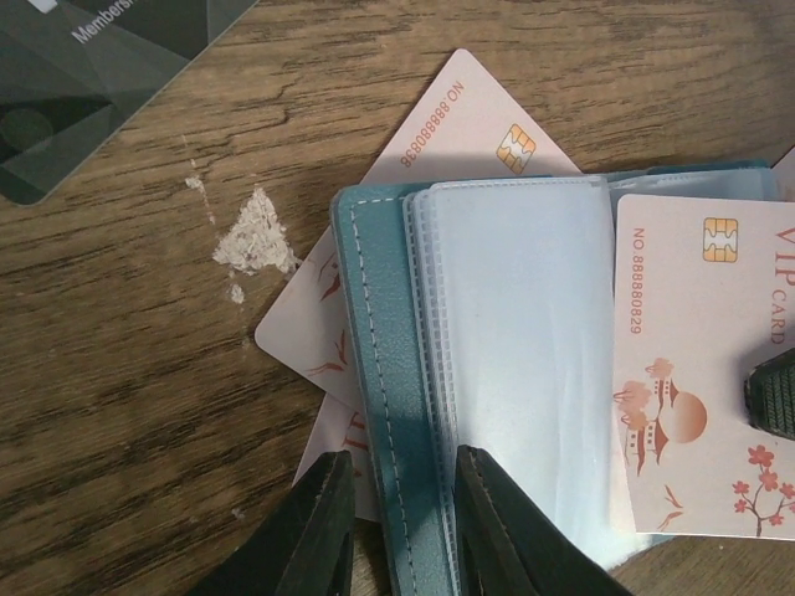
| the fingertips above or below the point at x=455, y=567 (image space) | above |
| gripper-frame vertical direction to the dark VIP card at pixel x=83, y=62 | up |
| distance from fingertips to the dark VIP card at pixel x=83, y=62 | 9.5 centimeters |
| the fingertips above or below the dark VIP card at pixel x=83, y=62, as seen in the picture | below |
